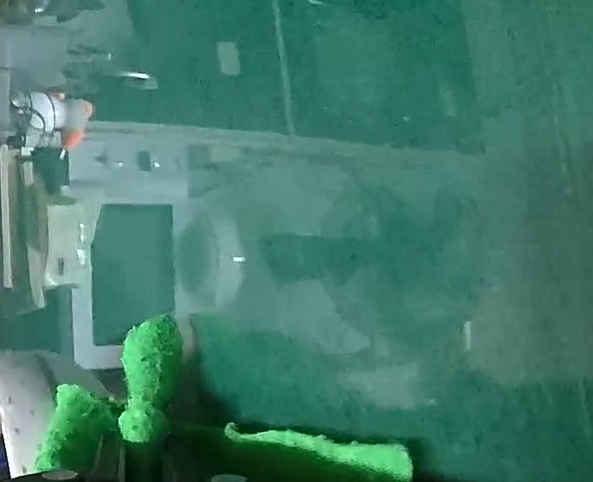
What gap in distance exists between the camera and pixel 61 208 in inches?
12.02

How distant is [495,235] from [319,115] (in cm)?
5.1

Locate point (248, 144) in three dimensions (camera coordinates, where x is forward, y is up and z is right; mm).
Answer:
(158, 24, -12)

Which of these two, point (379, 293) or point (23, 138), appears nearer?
point (379, 293)

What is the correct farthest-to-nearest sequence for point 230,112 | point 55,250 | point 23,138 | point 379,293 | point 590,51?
1. point 23,138
2. point 55,250
3. point 230,112
4. point 379,293
5. point 590,51

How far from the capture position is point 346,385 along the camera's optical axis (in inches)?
5.06

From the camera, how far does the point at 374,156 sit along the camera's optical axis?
0.399 ft

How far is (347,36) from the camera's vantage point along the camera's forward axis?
0.13m

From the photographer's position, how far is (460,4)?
0.333ft

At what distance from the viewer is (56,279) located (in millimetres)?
315

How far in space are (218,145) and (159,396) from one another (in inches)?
2.70

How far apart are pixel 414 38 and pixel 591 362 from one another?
2.46 inches

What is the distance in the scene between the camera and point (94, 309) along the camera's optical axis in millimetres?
263

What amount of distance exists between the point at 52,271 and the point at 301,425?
0.23m

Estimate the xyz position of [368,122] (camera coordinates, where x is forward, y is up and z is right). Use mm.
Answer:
(122, 23, 15)

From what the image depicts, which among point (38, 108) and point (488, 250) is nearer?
point (488, 250)

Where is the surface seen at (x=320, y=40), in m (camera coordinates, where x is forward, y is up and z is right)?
(0.133, 0.043, 0.007)

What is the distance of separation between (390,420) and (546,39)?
0.239 feet

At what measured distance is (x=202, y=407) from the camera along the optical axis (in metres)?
0.18

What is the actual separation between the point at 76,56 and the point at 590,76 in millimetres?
249

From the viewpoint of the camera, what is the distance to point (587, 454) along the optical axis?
0.271ft

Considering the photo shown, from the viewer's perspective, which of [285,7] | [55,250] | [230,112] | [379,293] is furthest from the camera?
[55,250]
